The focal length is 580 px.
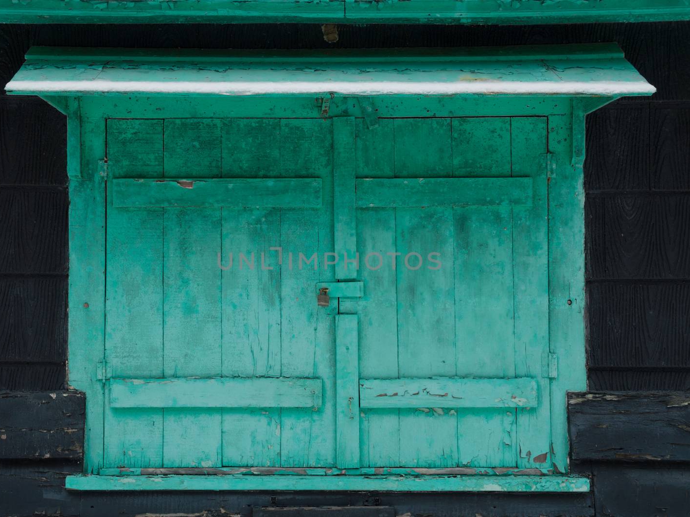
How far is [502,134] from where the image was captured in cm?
269

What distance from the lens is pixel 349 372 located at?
2627mm

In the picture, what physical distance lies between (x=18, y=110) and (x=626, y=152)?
2804 mm

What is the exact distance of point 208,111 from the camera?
265cm

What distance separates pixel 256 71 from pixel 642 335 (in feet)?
6.81

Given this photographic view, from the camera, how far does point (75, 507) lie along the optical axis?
2568 mm

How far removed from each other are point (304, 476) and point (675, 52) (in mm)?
2571

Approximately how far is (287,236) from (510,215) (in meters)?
1.03

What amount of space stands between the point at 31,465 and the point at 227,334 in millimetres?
1063

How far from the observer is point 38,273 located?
261 cm

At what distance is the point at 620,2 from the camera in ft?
7.82

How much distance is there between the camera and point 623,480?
2633 millimetres

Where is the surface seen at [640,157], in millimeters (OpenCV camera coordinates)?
(1351, -465, 2686)

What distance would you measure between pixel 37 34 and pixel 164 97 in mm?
641

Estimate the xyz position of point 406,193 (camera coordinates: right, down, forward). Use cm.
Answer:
(28, -30, 264)

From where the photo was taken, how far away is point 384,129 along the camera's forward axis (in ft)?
8.78

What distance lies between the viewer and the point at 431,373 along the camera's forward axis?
266 cm

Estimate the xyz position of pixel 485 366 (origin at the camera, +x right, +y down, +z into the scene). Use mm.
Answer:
(641, 493, 2665)
